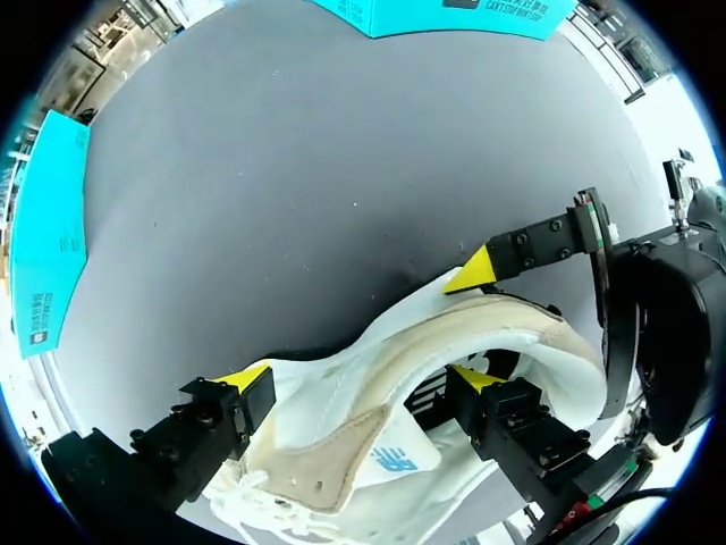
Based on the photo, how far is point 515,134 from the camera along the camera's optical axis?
0.512 ft

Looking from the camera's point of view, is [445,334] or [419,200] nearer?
[445,334]

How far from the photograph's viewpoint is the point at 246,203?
15.5 cm

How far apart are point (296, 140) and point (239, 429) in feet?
0.593

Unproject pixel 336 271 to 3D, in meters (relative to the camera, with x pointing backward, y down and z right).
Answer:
(-0.158, -0.004, -0.017)

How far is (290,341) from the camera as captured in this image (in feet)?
0.524

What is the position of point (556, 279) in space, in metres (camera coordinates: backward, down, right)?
(-0.162, 0.001, 0.174)

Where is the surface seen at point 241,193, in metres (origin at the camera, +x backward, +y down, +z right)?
(-0.154, -0.063, -0.089)

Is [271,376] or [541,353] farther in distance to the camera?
[271,376]

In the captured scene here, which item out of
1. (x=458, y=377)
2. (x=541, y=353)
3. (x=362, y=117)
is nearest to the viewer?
(x=541, y=353)

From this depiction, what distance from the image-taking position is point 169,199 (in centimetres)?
15.3

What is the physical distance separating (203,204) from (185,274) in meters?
0.057

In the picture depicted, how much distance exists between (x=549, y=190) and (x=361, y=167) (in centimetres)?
17.3

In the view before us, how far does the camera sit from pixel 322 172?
0.509ft

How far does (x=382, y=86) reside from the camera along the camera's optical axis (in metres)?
0.153

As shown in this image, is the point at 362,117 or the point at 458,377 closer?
the point at 458,377

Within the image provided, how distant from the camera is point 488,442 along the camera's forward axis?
60 millimetres

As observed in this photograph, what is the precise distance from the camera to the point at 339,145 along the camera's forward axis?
6.08 inches

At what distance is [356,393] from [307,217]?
0.383 ft

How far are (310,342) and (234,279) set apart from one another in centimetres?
7.1

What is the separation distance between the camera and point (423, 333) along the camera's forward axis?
94 mm

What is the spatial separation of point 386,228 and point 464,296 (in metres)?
0.067

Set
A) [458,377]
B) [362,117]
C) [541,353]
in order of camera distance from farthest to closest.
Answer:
1. [362,117]
2. [458,377]
3. [541,353]
